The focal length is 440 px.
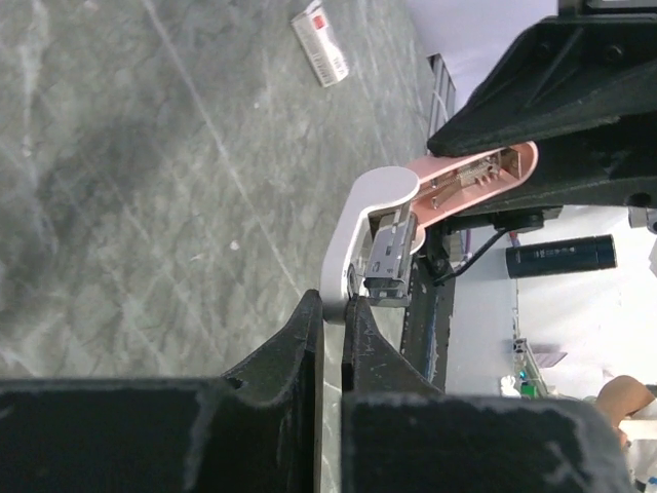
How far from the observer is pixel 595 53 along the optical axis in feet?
0.566

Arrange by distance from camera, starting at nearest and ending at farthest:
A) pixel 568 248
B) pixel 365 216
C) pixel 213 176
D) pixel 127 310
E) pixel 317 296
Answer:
1. pixel 317 296
2. pixel 365 216
3. pixel 127 310
4. pixel 213 176
5. pixel 568 248

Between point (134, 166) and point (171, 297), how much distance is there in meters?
0.064

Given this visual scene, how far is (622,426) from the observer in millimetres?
912

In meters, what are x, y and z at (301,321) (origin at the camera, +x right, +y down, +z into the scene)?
(-0.007, 0.019, 0.113)

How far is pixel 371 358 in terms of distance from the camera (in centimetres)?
8.9

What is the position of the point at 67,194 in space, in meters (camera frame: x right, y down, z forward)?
(-0.105, -0.021, 0.185)

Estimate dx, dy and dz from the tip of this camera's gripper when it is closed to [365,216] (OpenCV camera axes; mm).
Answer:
(10, -29, 8)

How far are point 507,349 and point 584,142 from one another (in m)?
0.709

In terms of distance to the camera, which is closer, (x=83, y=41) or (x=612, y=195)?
(x=612, y=195)

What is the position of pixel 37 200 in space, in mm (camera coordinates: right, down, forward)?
(-110, -17, 175)

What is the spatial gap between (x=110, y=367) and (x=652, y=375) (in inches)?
105.01

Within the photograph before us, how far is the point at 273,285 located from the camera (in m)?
0.283

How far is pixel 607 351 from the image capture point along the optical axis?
2004 mm

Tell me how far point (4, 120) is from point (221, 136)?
11.1 cm

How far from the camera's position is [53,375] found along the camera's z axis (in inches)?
6.71

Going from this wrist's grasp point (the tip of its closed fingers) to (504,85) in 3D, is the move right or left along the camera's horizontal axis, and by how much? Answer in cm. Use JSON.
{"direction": "right", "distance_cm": 7.2}

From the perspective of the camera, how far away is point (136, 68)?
0.220 meters

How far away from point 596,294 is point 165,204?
180.7 cm

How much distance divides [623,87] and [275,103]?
0.220 metres

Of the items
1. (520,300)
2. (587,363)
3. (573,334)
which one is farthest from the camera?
(587,363)

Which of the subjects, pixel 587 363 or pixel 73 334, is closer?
pixel 73 334

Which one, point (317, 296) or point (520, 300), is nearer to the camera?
point (317, 296)

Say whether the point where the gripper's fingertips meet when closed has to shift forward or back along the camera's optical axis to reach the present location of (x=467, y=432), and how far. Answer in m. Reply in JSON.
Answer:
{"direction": "back", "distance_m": 0.118}

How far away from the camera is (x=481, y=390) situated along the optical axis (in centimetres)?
63.1

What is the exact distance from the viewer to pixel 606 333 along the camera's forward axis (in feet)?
6.115

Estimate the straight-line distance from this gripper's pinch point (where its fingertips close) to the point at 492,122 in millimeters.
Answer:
92
